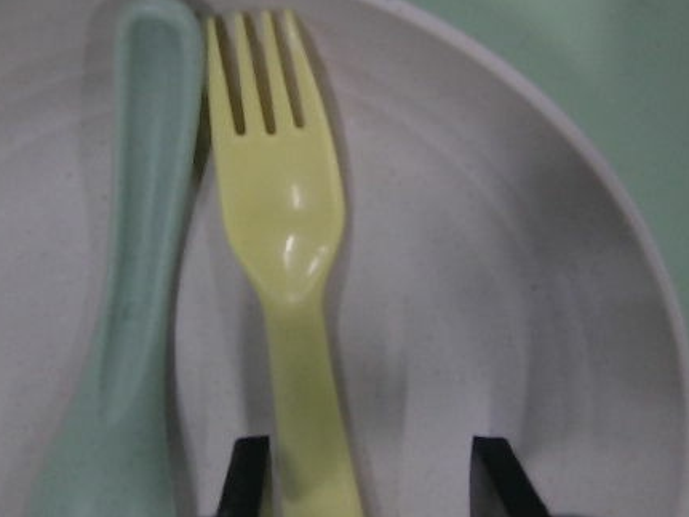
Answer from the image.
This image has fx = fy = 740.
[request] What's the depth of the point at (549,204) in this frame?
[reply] 15.5 centimeters
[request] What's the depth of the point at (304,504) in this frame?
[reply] 16.4 centimeters
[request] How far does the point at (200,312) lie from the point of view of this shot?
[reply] 16.4 centimeters
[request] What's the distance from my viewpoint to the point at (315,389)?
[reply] 15.9 centimeters
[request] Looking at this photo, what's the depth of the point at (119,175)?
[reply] 14.9 centimeters
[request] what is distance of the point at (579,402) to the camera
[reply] 17.3 centimeters
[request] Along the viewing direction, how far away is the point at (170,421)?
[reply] 17.0 centimeters
